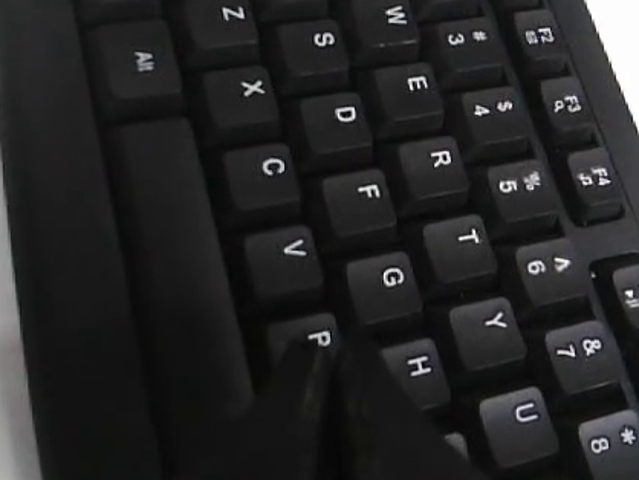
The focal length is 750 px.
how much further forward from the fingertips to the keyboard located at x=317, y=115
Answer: Roughly 6.3 cm.
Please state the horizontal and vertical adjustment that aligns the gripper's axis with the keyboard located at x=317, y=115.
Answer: It's 0.2 cm left and 3.8 cm up in the gripper's frame.
